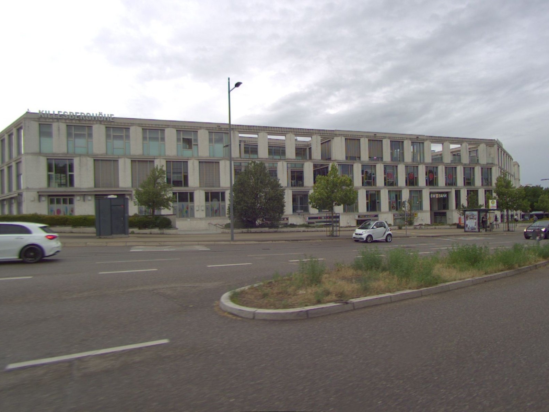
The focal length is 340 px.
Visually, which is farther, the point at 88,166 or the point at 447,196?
the point at 447,196

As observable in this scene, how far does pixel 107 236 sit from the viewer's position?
22.6 m

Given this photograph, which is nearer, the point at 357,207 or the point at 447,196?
the point at 357,207

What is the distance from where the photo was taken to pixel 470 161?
60880mm

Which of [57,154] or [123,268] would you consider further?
[57,154]

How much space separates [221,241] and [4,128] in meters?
42.1

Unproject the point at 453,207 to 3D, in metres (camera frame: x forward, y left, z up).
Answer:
(59.37, -31.69, -0.26)

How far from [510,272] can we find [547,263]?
2.59m

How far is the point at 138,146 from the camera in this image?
43539 millimetres

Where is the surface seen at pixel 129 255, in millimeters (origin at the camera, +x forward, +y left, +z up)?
(13954, 5942, -1942)

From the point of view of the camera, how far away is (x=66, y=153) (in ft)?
135

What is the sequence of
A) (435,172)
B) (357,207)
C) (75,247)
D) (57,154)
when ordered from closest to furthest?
(75,247) → (57,154) → (357,207) → (435,172)

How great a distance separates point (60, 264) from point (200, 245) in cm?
810

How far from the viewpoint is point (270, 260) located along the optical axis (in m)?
11.2

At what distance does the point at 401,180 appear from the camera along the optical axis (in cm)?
5606

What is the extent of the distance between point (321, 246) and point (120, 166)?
3343 cm

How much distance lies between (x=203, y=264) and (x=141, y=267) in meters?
1.82

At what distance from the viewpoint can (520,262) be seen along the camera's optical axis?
9306 millimetres

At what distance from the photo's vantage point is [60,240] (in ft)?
41.1

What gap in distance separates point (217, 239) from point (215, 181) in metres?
26.6

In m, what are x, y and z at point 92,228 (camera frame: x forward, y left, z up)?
(28.75, 15.31, -1.80)

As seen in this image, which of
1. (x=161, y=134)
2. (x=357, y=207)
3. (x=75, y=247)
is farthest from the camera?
(x=357, y=207)

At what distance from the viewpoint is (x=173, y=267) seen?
9.75m
